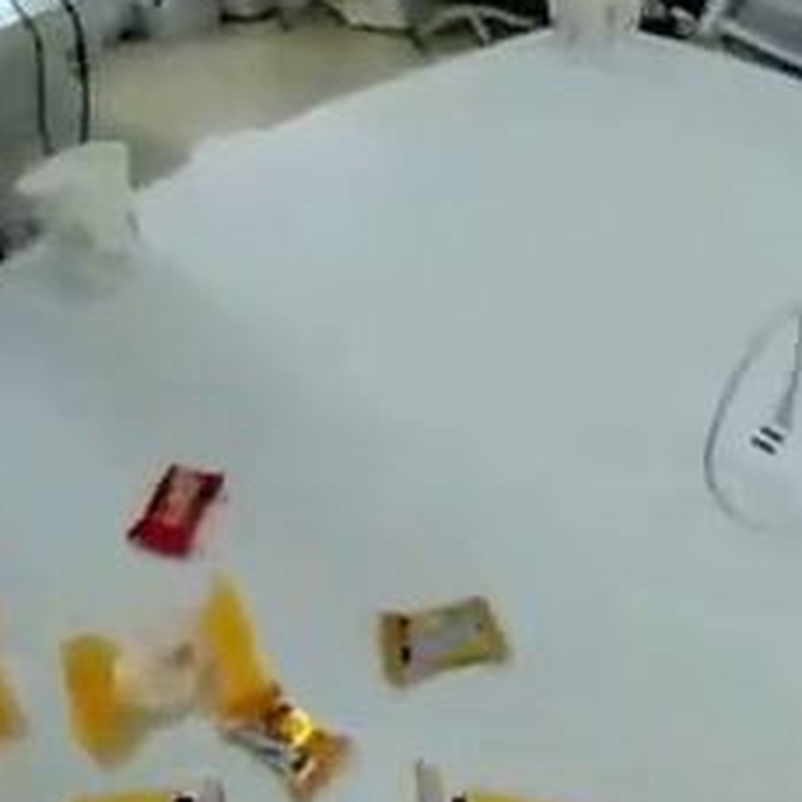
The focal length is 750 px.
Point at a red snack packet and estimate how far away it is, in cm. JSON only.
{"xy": [176, 513], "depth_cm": 30.9}
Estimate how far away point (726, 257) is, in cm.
40.5
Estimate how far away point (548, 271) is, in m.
0.412
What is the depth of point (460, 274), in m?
0.420
